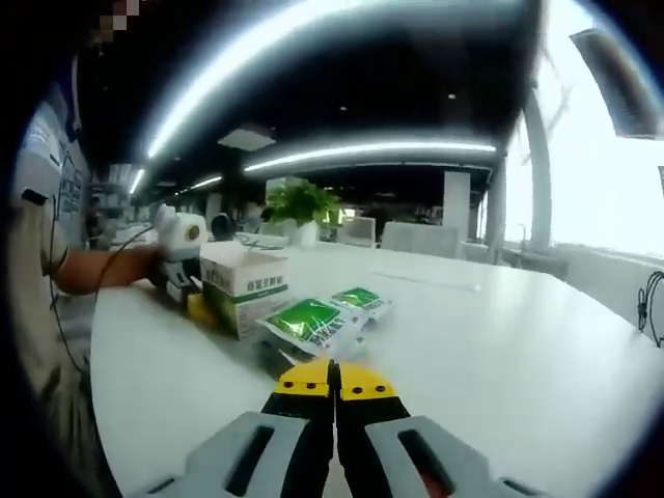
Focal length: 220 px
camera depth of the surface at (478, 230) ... 403 centimeters
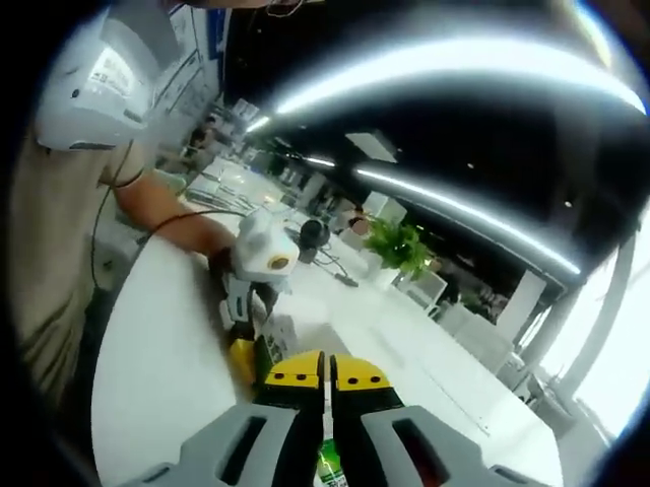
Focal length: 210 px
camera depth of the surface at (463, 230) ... 405 centimeters
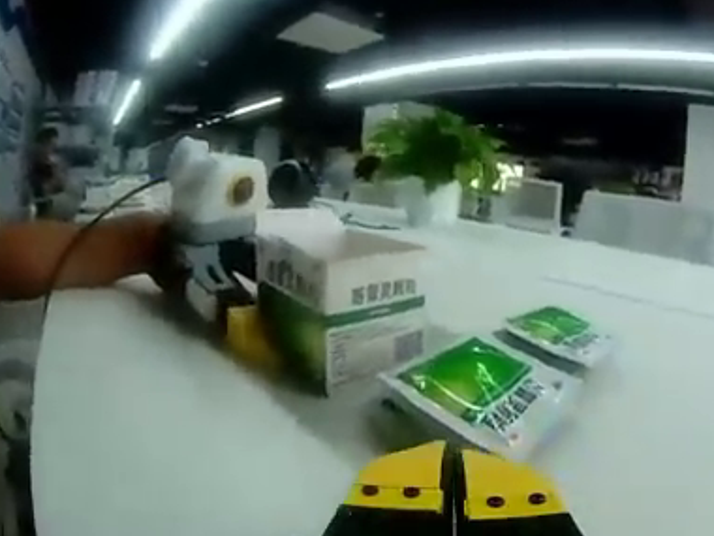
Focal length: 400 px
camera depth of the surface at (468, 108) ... 466 centimeters
